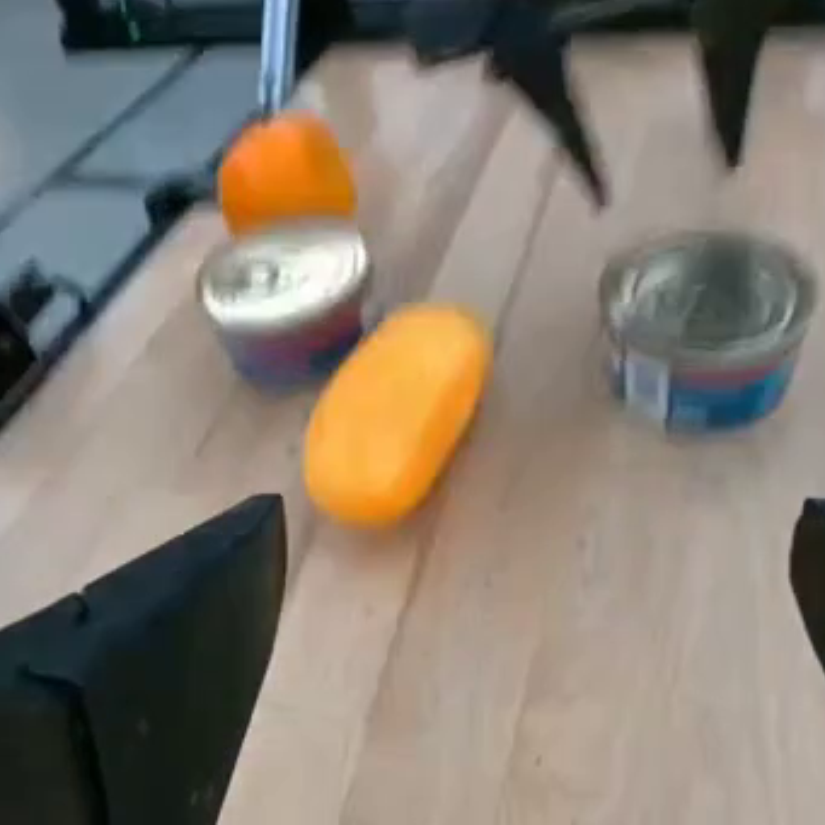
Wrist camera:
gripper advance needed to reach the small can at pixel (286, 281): 268 mm.
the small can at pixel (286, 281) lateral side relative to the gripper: Left.
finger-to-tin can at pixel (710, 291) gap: 233 mm.
